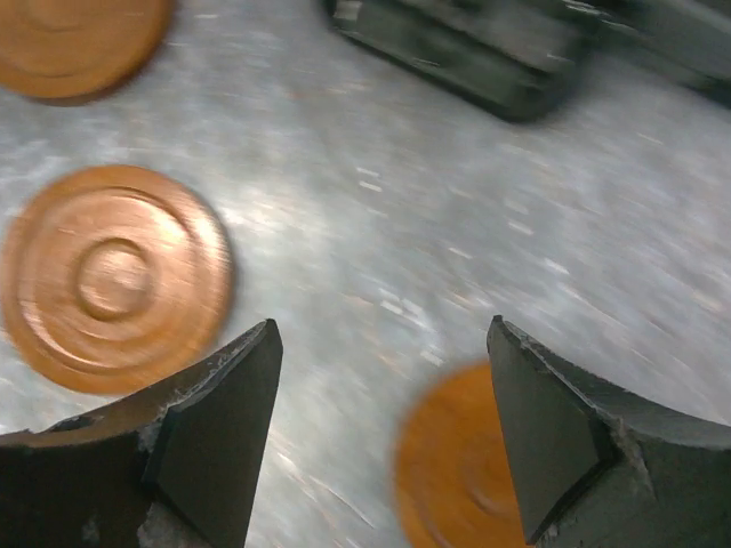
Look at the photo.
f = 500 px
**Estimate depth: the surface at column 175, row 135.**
9.8 inches

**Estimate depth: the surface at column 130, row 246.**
9.4 inches

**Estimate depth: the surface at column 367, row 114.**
9.7 inches

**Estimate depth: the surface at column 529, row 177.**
9.6 inches

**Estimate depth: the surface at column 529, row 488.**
4.2 inches

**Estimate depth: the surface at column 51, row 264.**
9.4 inches

